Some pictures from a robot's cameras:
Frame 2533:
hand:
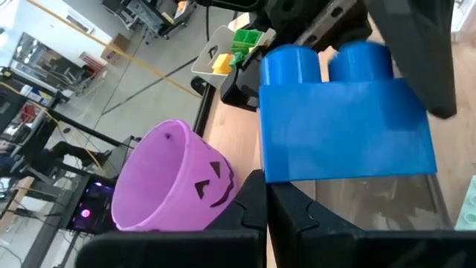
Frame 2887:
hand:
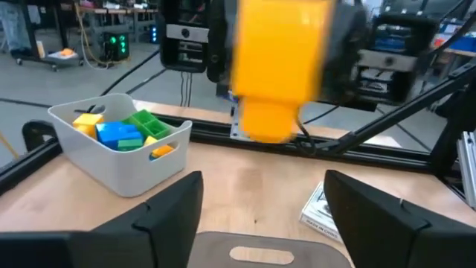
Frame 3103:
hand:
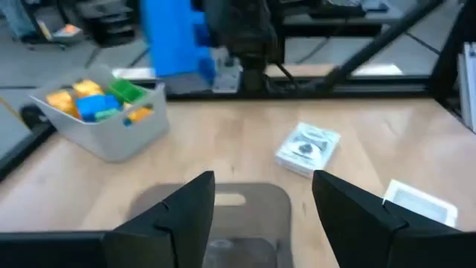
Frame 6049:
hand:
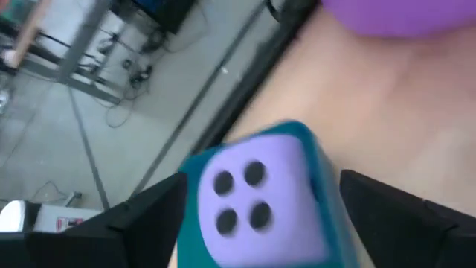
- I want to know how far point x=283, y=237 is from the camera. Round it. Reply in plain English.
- The camera is 12 centimeters from point x=283, y=237.
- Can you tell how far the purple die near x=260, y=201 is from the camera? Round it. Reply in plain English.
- Depth: 14 centimeters.
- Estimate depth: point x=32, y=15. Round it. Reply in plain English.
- About 172 centimeters from the camera.
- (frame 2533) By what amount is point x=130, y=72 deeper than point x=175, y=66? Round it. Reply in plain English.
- 150 centimeters farther.
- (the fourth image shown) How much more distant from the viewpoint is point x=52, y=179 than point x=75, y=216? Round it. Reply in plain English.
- Depth difference is 113 centimeters.
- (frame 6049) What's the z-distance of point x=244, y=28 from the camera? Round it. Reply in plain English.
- I'd say 160 centimeters.
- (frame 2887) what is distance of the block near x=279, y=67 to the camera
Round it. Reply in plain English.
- Looks like 10 centimeters.
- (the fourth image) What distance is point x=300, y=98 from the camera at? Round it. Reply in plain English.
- Depth: 24 centimeters.
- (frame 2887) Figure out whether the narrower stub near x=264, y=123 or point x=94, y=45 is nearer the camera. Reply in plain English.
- Should be the narrower stub near x=264, y=123.
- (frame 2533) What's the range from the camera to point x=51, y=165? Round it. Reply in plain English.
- Estimated at 247 centimeters.
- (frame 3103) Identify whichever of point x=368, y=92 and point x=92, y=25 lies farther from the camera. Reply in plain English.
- Point x=368, y=92 is further away.
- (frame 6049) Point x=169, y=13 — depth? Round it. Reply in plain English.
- Depth: 197 centimeters.
